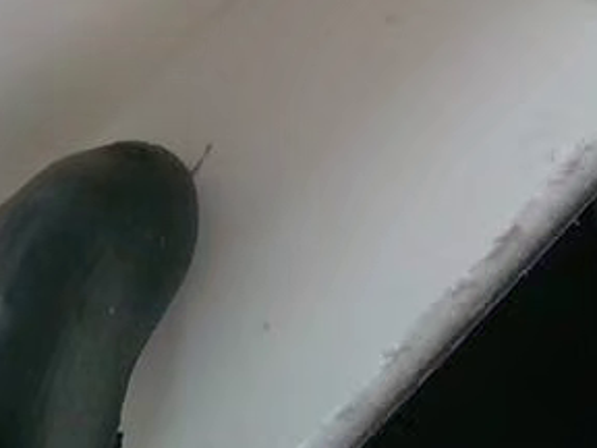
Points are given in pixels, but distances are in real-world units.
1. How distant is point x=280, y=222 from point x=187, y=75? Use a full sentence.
The actual distance between point x=187, y=75 and point x=280, y=222 is close to 2.7 centimetres.
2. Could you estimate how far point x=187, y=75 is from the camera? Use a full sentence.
Point x=187, y=75 lies at roughly 11.7 centimetres from the camera.
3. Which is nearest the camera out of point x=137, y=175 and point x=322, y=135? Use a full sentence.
In the depth comparison of point x=137, y=175 and point x=322, y=135, the closer one is point x=137, y=175.
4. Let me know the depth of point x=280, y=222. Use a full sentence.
From the look of it, point x=280, y=222 is 10.5 centimetres from the camera.
